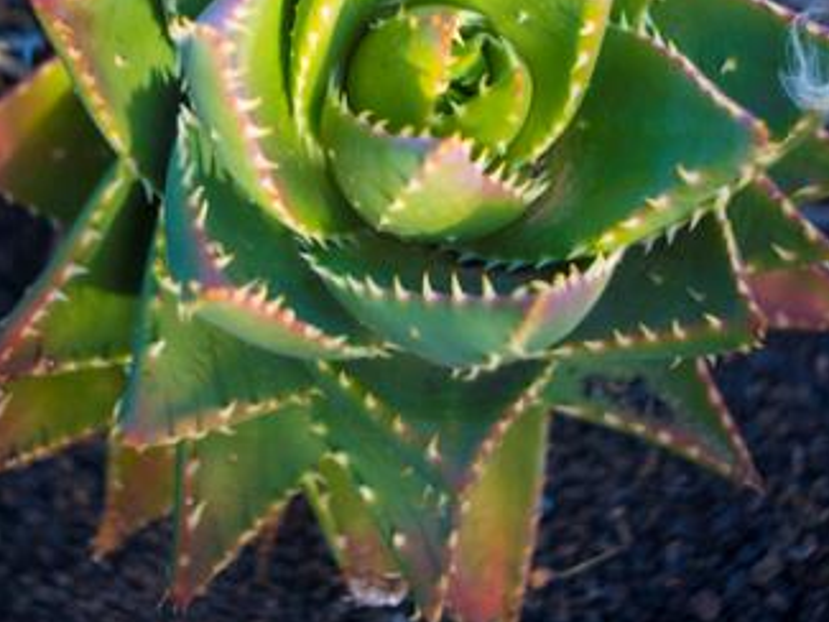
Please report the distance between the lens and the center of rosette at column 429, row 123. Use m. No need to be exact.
0.91

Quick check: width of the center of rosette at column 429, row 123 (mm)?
71

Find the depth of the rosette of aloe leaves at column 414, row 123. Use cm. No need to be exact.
91

